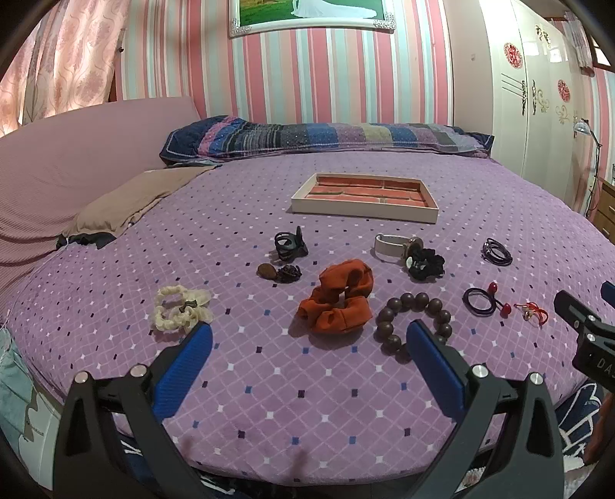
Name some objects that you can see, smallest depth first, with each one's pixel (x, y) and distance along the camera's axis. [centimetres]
1. brown bead bracelet: [393, 344]; 23.1 cm
2. cream scrunchie: [186, 317]; 25.6 cm
3. orange fabric scrunchie: [353, 278]; 25.7 cm
4. black hair tie: [493, 251]; 32.8 cm
5. black scrunchie: [426, 263]; 33.4 cm
6. black hair tie: [289, 246]; 36.3 cm
7. shallow white box: [358, 192]; 63.8 cm
8. striped folded blanket: [223, 137]; 130.4 cm

